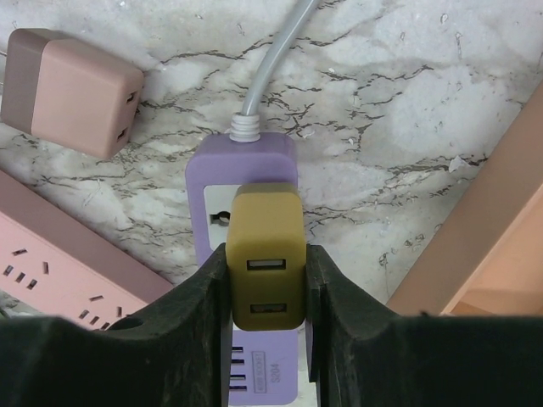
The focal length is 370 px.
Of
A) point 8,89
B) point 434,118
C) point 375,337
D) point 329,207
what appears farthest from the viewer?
point 329,207

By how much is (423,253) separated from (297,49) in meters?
0.130

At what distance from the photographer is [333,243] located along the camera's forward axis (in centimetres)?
20.6

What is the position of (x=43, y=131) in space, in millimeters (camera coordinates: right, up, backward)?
(-95, 30, -158)

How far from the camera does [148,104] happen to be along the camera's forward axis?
0.178 meters

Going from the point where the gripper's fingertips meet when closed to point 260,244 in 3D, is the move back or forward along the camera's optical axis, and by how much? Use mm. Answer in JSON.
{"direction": "back", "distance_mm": 28}

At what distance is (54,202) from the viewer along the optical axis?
7.96 inches

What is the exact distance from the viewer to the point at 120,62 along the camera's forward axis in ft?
0.528

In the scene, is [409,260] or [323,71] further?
[409,260]

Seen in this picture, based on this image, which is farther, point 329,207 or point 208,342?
point 329,207

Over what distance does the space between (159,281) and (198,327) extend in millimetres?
154

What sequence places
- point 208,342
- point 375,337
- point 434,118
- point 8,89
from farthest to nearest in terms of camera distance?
point 434,118, point 8,89, point 208,342, point 375,337

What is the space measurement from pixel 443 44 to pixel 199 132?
0.120 metres

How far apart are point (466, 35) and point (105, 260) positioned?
20.6cm

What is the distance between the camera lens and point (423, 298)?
189 mm

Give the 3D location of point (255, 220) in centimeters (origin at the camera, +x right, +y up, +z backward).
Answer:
(-0.5, -0.6, -12.9)

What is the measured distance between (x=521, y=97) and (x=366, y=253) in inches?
4.31

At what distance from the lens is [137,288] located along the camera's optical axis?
198 millimetres

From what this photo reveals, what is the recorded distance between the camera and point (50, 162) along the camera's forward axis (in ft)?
0.632

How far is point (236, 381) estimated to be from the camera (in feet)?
0.689

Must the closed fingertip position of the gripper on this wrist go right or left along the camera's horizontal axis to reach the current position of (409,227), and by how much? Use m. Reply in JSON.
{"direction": "right", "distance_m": 0.076}

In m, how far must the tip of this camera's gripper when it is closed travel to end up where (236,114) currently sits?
0.062

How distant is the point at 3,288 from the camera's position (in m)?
0.193

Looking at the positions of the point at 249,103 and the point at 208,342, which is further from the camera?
the point at 249,103

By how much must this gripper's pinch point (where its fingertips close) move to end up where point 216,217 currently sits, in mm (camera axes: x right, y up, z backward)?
(-25, 13, -15)

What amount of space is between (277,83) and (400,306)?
0.458 ft

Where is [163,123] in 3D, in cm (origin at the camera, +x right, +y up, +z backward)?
(-5.2, 3.9, -18.2)
